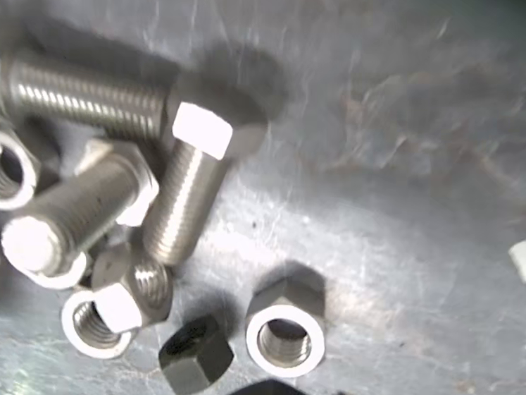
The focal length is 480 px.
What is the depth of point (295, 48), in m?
0.130
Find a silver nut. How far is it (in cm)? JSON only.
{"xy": [284, 324], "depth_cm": 15.4}
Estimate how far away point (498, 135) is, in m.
0.129
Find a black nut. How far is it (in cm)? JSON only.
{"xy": [195, 354], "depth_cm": 14.0}
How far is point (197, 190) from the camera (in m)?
0.129
